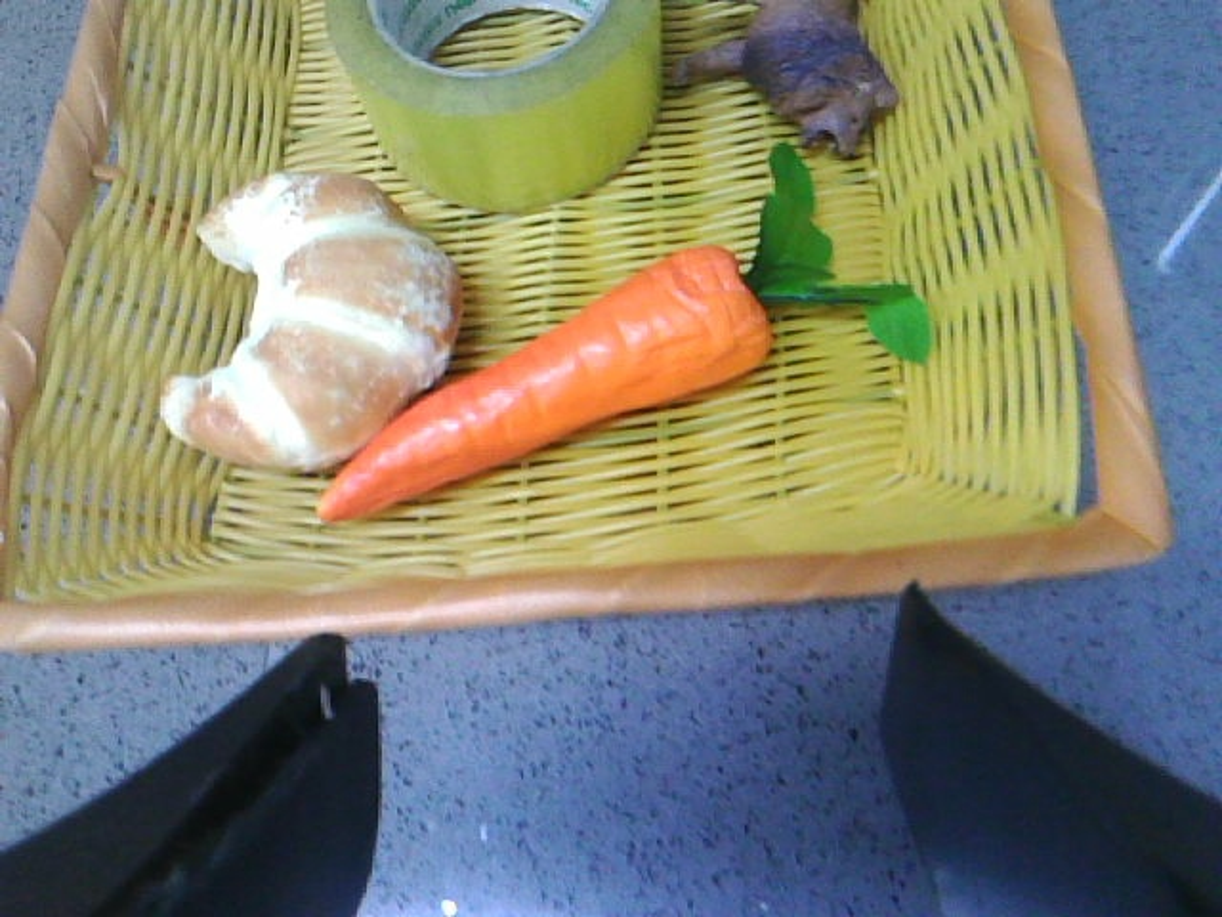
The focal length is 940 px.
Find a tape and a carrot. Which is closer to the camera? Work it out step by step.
Tape: at (520, 138), depth ~ 29.8 cm
Carrot: at (680, 329), depth ~ 26.4 cm
Depths: 26.4 < 29.8
Closer: carrot
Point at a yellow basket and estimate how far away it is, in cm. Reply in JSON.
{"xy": [850, 472], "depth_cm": 28.1}
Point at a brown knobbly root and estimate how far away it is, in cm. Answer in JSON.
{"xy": [804, 52], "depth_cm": 31.3}
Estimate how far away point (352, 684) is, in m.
0.106
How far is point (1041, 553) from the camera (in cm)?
21.3
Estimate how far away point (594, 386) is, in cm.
26.8
